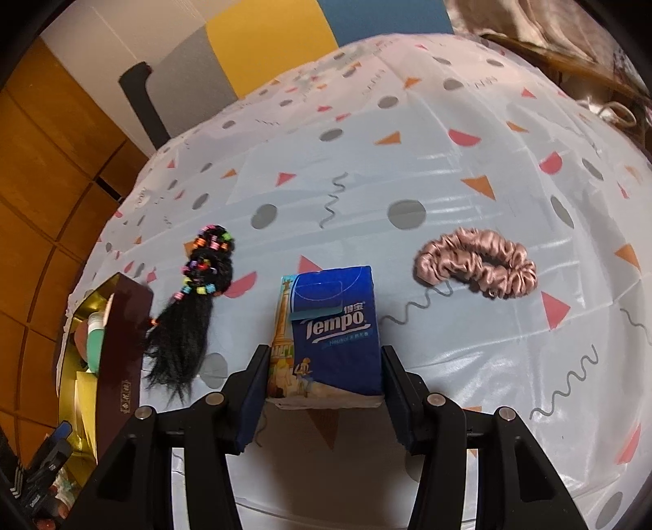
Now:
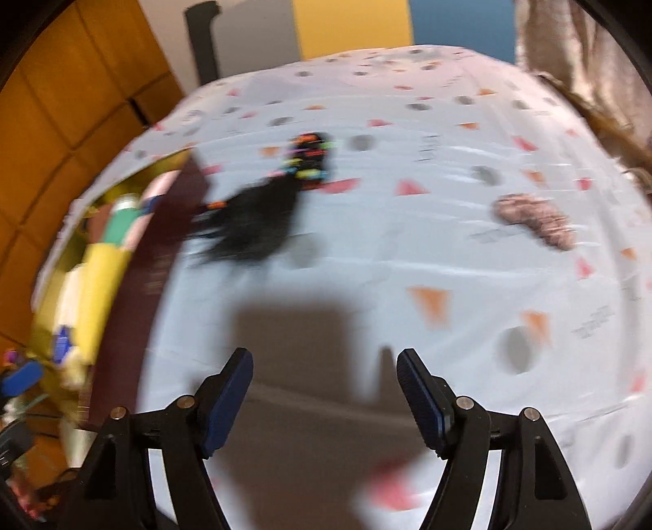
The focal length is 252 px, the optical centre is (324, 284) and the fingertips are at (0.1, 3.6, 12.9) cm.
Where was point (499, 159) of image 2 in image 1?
[428, 178]
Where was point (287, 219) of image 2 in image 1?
[203, 336]
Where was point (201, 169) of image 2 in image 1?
[140, 281]
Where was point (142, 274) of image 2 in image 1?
[116, 396]
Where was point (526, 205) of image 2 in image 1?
[452, 256]
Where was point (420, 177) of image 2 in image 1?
[321, 250]
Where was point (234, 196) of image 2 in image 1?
[161, 314]
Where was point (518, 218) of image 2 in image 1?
[442, 278]
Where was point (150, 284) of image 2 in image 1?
[124, 404]
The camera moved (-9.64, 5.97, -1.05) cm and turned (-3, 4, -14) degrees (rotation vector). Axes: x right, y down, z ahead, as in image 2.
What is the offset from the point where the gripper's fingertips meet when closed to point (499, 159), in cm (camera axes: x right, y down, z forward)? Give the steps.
In image 1: (428, 178)
Lens distortion: too large to triangulate
Depth ~ 20.0 cm
Right of the camera ~ 19.3 cm
Down from the camera ~ -13.8 cm
From the fingertips = (right, down, depth) - fingertips = (19.3, -13.8, 20.0) - (0.1, 3.6, 12.9) = (19.2, -17.4, 7.1) cm
If I closed now, would that point be between the fingertips? no
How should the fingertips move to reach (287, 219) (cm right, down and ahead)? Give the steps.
In image 1: (203, 336)
Lens distortion: too large to triangulate
Depth ~ 17.7 cm
Right of the camera = (x - centre x) * depth / focal length = (287 - 324) * 17.7 / 252 = -2.6 cm
Down from the camera = (y - centre y) * depth / focal length = (219 - 284) * 17.7 / 252 = -4.6 cm
From the fingertips = (right, down, depth) - fingertips = (-2.6, -4.6, 17.7) - (0.1, 3.6, 12.9) = (-2.7, -8.2, 4.8) cm
If I closed now, would that point be between the fingertips? no
